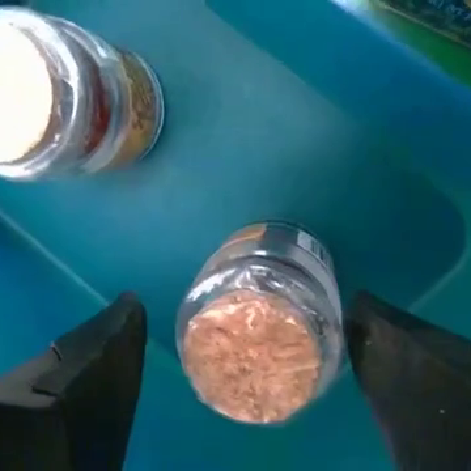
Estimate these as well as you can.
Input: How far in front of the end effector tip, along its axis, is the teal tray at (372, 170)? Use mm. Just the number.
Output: 31
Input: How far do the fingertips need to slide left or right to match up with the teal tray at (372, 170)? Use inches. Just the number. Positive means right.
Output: 1.6
